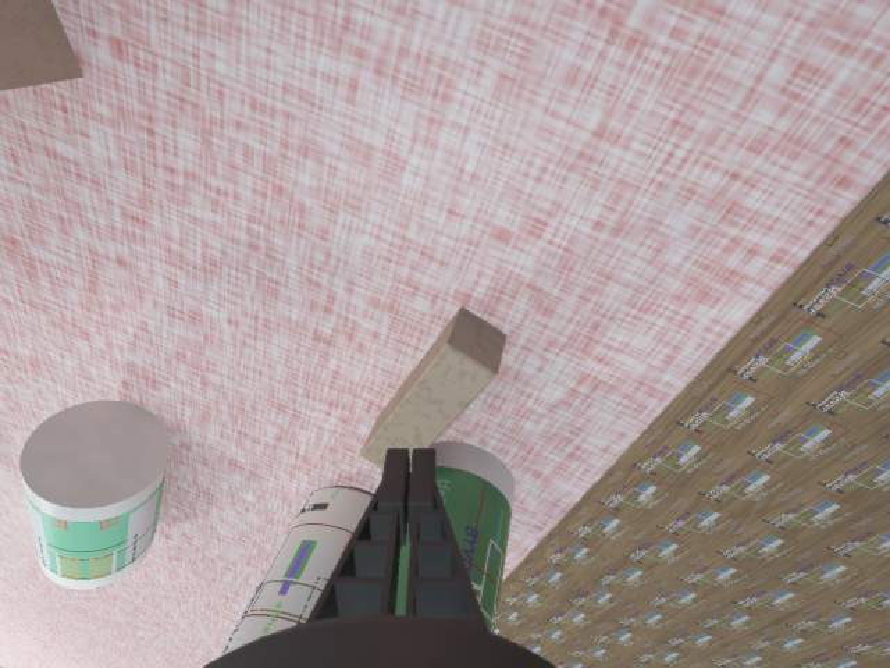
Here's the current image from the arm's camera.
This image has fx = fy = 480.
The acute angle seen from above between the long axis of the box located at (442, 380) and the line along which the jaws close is 60°.
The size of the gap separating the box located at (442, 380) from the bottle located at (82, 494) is 12.2cm.
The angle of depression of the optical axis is 52°.
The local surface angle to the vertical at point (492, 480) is 1°.
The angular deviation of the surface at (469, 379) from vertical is 90°.
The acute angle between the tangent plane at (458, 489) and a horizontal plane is 90°.
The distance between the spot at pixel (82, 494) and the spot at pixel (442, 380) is 19.1cm.
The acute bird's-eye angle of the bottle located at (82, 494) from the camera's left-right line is 63°.
